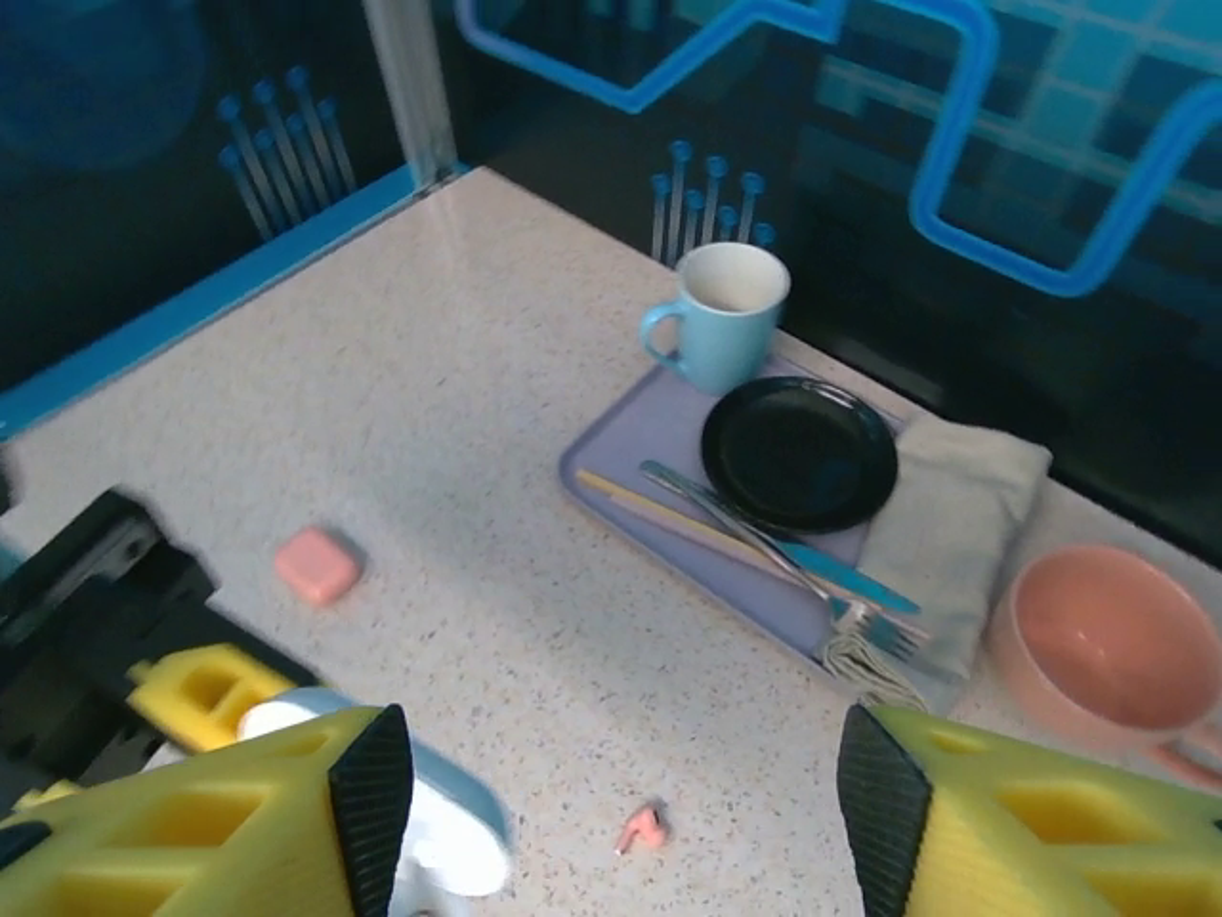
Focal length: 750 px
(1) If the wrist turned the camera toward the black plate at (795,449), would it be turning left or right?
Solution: Right.
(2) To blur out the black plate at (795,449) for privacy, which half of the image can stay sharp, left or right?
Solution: Left.
